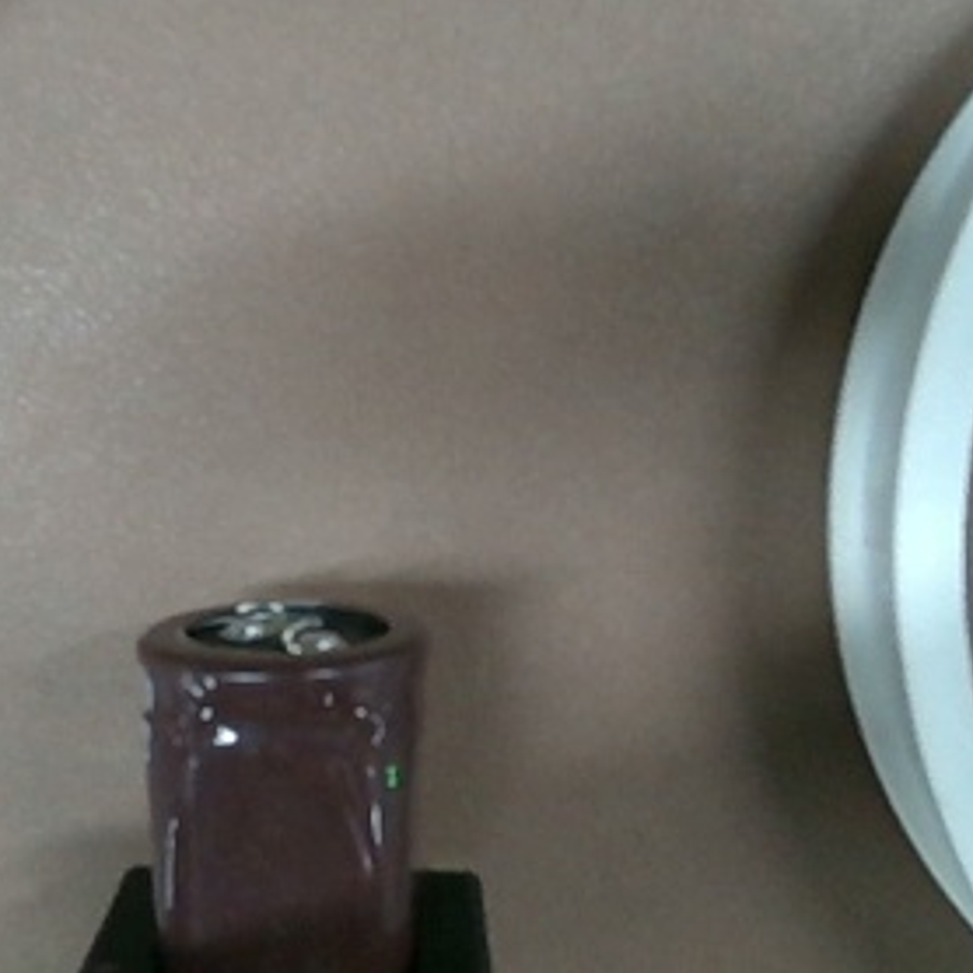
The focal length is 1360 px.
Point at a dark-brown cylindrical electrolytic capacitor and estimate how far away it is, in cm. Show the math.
Pixel: (281, 715)
Edges: (162, 931), (411, 931)
Span in pixels = 411 - 162 = 249 px
True span ~ 2.5 cm
Distance from the camera = focal length * true span / span in pixels = 1360 * 2.5 / 249 = 13.7 cm
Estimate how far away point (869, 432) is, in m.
0.148
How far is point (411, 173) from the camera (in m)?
0.159
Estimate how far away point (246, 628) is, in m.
0.140
